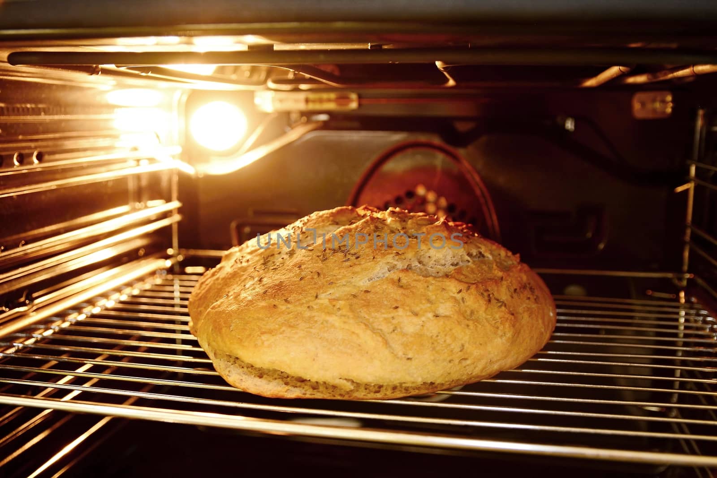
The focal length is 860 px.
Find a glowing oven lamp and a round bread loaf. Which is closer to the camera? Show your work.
Glowing oven lamp: at (218, 125), depth ≈ 84.9 cm
Round bread loaf: at (367, 307), depth ≈ 60.5 cm
Compare the depths: 60.5 < 84.9
Answer: round bread loaf
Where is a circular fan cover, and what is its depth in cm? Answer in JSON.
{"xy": [428, 186], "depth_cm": 81.3}
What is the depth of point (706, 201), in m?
0.759
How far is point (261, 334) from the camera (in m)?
0.593
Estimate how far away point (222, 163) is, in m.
0.852
